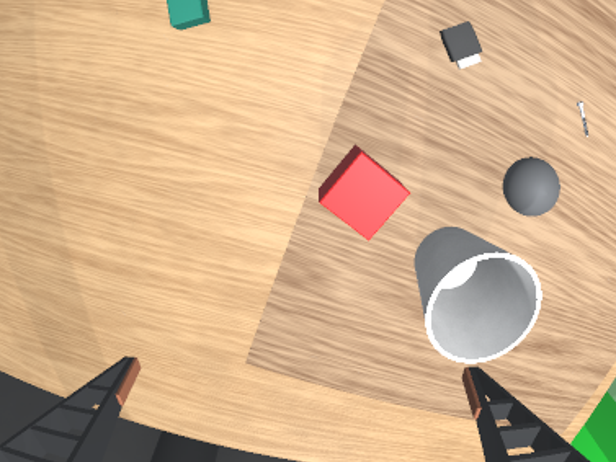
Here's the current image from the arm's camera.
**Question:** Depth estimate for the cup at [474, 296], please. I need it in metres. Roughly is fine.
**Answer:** Approximately 0.29 m.

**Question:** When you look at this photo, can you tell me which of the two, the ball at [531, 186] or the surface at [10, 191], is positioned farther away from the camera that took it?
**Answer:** The surface at [10, 191].

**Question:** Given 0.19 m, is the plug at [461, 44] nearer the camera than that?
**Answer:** No.

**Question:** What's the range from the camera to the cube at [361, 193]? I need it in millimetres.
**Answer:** Approximately 246 mm.

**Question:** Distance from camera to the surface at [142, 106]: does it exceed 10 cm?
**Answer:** Yes.

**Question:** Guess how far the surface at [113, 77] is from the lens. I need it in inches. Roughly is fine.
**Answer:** Approximately 10 in.

